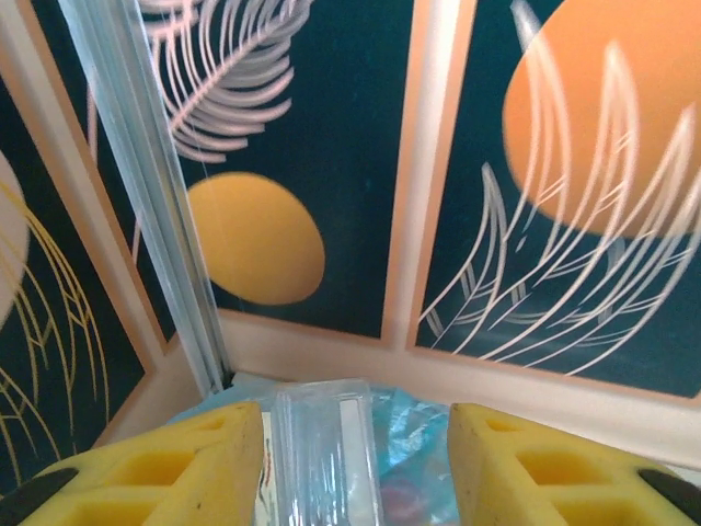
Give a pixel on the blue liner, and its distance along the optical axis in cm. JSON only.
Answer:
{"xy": [433, 421], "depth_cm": 26.0}

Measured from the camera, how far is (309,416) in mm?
273

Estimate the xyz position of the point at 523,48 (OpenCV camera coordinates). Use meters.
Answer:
(0.121, -0.151, 0.299)

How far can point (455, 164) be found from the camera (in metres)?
0.364

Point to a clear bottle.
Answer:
[330,449]

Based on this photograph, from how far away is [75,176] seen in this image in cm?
35.1

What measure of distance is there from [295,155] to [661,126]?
0.941ft

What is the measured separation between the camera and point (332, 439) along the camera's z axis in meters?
0.271

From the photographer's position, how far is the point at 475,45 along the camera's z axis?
304mm

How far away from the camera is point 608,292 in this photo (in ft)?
1.343

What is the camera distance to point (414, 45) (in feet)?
1.026

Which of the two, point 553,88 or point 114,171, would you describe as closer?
point 553,88

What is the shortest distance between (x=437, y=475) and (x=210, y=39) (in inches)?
14.05

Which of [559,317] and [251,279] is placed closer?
[559,317]

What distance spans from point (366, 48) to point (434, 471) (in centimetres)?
29.4

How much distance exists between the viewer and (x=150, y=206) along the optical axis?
16.87 inches

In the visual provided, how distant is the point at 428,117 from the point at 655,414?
0.441m

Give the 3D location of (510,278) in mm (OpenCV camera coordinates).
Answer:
(160, 13, 426)

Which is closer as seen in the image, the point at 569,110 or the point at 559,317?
the point at 569,110
